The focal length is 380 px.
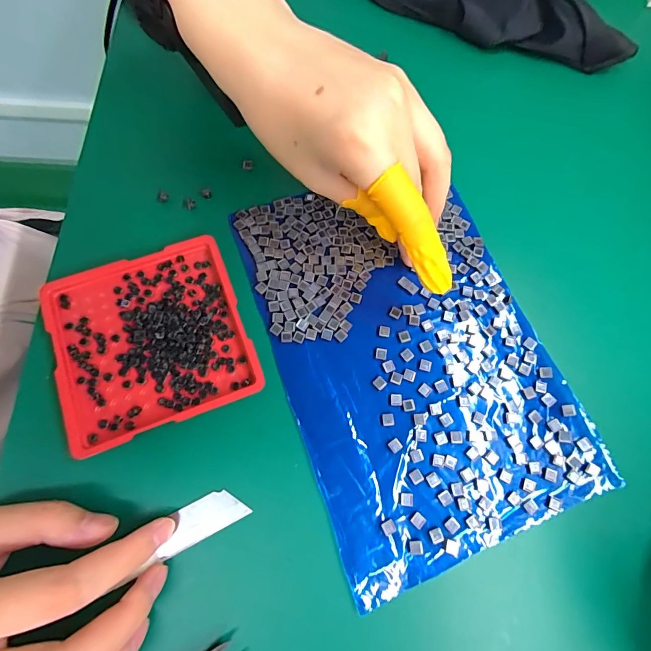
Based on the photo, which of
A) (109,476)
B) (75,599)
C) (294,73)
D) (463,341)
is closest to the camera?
(75,599)

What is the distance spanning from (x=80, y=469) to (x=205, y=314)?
10.0 cm

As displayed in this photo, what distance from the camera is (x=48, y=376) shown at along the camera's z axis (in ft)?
0.674

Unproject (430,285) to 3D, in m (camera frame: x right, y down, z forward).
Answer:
(0.053, -0.020, 0.193)

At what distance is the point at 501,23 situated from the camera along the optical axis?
0.948 ft

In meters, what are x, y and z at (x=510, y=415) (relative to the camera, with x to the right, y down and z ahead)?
(0.103, 0.050, 0.211)

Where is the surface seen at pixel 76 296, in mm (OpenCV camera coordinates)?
(-144, -17, 219)

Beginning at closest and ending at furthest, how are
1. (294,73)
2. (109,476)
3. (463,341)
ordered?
(294,73) < (109,476) < (463,341)

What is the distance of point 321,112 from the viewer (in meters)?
0.162

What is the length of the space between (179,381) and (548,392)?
0.678 ft

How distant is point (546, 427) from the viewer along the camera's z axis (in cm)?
21.1

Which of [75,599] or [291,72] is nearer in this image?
[75,599]

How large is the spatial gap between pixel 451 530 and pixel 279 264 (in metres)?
0.173

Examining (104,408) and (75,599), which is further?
(104,408)

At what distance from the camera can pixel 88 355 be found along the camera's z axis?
210 millimetres

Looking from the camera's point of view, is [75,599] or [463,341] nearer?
[75,599]

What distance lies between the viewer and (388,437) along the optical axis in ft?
0.674

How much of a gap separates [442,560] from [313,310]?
0.146 m

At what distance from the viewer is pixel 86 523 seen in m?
0.170

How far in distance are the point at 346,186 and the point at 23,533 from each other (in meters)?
0.218

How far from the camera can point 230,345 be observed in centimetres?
21.6

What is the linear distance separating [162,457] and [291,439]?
6.8 centimetres

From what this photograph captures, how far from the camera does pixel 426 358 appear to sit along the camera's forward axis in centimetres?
21.9
